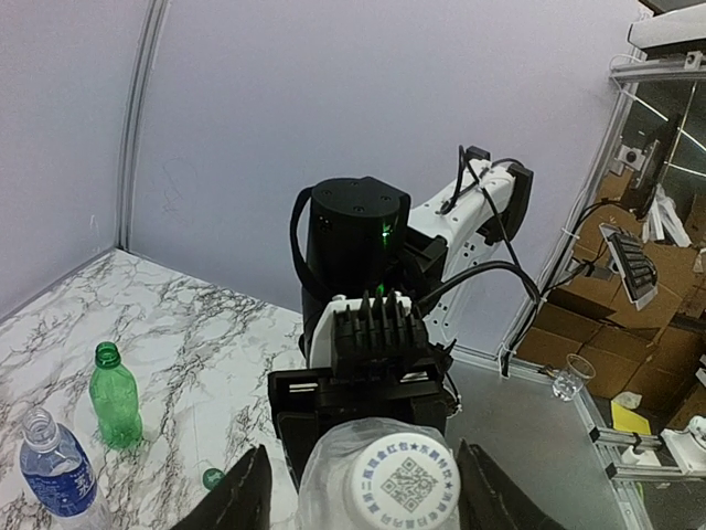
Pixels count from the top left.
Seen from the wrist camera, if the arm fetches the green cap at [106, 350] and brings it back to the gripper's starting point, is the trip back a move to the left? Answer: no
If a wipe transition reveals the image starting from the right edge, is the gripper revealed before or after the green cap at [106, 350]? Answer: before
